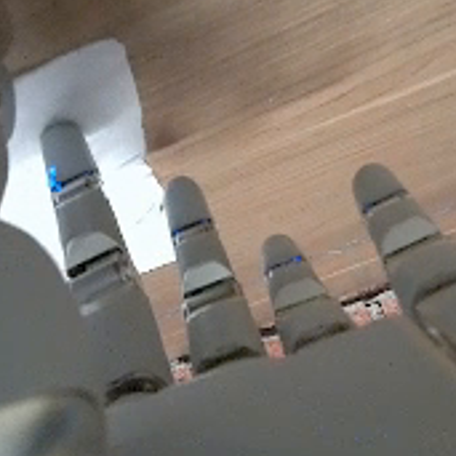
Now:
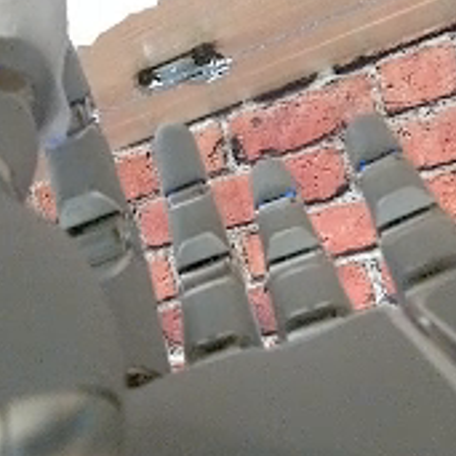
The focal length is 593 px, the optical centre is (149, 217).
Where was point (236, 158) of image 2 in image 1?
hidden
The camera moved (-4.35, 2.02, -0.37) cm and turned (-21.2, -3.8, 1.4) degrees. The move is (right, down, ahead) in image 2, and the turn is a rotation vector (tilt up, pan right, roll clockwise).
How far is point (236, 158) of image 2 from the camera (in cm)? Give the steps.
Match in image 1: hidden, so can't triangulate
Estimated depth: about 77.6 cm
